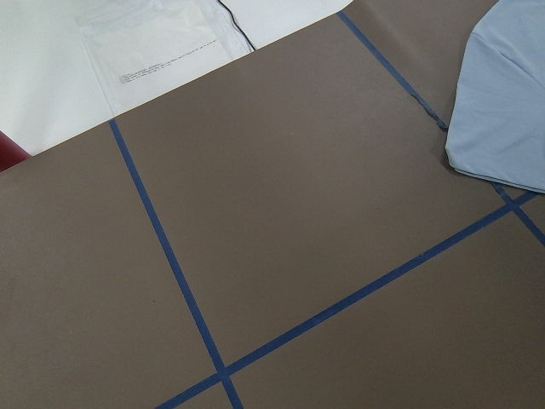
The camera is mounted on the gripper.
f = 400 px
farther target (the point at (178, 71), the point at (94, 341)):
The point at (178, 71)
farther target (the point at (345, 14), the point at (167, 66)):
The point at (167, 66)
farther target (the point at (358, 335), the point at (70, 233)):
The point at (70, 233)
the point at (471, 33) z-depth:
60.1 centimeters
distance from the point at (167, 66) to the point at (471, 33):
53.5 centimeters
